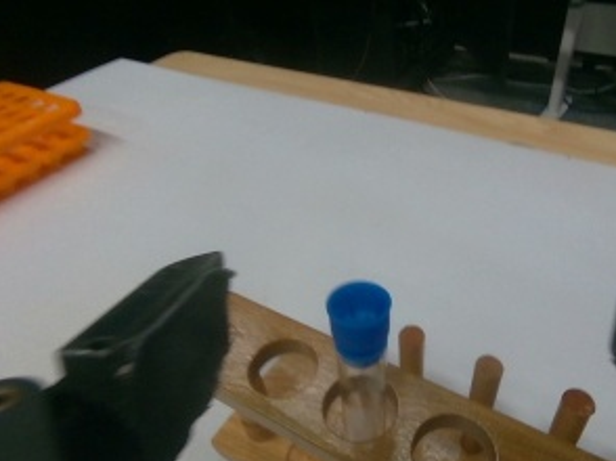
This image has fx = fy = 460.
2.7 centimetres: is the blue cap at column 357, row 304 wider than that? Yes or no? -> No
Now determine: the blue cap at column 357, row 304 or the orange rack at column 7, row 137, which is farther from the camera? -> Ranking the blue cap at column 357, row 304 and the orange rack at column 7, row 137 by depth, the farther comes out as the orange rack.
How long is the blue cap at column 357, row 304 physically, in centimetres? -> Tip to tip, the blue cap at column 357, row 304 measures about 2.2 centimetres.
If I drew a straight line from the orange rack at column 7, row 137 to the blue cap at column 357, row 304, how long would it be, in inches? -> The direct distance between the orange rack at column 7, row 137 and the blue cap at column 357, row 304 works out to 16.0 inches.
